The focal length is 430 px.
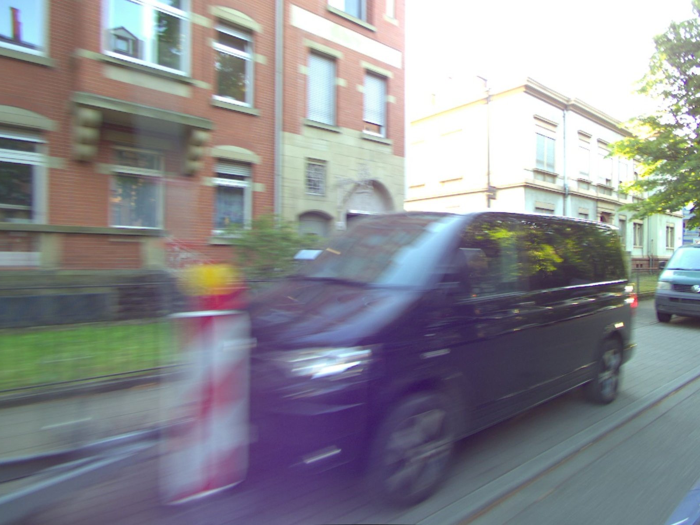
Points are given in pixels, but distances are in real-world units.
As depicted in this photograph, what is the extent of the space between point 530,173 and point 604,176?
8.06 metres

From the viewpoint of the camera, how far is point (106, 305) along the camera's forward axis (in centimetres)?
881

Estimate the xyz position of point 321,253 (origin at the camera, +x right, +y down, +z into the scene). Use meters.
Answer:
(-0.24, -0.08, 3.80)

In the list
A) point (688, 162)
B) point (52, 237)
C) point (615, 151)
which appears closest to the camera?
point (52, 237)

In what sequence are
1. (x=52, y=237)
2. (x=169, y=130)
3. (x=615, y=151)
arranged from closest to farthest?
(x=169, y=130), (x=52, y=237), (x=615, y=151)

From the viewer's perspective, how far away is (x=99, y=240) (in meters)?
8.88

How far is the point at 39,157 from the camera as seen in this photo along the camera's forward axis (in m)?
9.66

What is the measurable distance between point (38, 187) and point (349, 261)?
9352 millimetres

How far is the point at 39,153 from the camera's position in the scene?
381 inches

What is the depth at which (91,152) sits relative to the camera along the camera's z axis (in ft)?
32.8

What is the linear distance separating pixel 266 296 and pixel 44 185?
348 inches

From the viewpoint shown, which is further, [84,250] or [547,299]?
[84,250]

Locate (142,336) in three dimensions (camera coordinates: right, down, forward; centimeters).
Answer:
(-323, 112, 696)

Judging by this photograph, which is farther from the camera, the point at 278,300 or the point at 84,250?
the point at 84,250

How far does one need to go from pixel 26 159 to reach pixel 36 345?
5212 mm

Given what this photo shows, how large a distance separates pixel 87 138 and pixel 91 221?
5.69 ft

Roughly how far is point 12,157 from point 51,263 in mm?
2260

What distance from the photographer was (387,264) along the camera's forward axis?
122 inches

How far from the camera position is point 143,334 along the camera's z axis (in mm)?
7137

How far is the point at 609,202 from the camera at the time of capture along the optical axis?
2604 centimetres

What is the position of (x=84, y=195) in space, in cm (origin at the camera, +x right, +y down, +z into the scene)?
(-589, -143, 993)

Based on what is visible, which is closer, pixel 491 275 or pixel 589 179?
pixel 491 275

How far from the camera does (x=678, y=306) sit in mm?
9647
